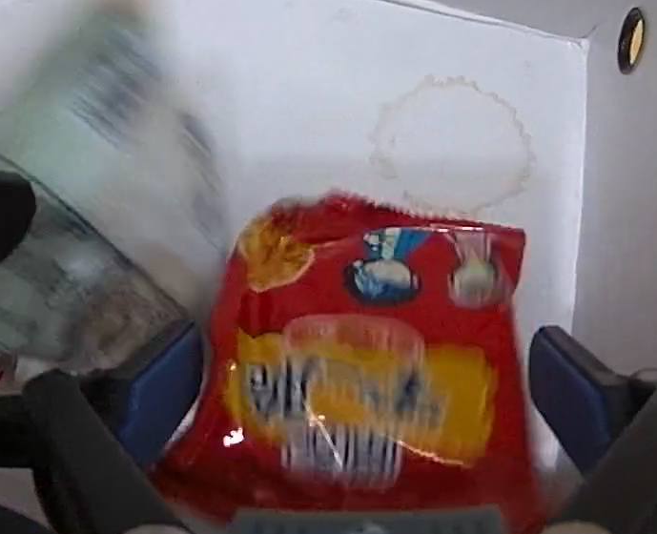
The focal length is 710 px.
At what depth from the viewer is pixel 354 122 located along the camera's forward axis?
0.253 m

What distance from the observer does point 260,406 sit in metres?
0.131

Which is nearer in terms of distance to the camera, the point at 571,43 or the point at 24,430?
the point at 24,430

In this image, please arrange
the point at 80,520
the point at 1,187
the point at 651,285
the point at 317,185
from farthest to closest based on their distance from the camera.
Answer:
1. the point at 317,185
2. the point at 651,285
3. the point at 1,187
4. the point at 80,520

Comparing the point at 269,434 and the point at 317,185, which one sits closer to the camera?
the point at 269,434

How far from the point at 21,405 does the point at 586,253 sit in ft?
0.639

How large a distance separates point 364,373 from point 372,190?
12.1 centimetres

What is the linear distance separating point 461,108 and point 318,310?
0.474 feet

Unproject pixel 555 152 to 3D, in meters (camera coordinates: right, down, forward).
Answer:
(0.084, -0.041, 0.253)

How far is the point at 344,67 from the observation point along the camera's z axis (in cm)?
25.8

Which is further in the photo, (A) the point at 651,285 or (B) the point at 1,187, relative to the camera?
(A) the point at 651,285

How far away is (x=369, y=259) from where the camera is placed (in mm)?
142

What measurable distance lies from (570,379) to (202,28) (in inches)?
8.14

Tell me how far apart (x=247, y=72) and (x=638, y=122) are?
140mm

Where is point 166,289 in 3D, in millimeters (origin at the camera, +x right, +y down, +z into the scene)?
(-42, 6, 181)

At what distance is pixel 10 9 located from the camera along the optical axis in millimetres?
259

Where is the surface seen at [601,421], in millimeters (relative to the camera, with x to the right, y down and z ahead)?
(38, 23, 96)

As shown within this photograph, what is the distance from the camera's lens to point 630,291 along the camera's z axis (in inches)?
7.58

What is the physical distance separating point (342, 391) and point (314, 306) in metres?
0.018

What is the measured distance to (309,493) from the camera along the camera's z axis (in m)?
0.129

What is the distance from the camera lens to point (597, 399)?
97mm

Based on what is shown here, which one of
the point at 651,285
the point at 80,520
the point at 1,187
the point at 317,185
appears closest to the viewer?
the point at 80,520

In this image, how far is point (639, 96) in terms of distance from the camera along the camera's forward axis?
209 millimetres
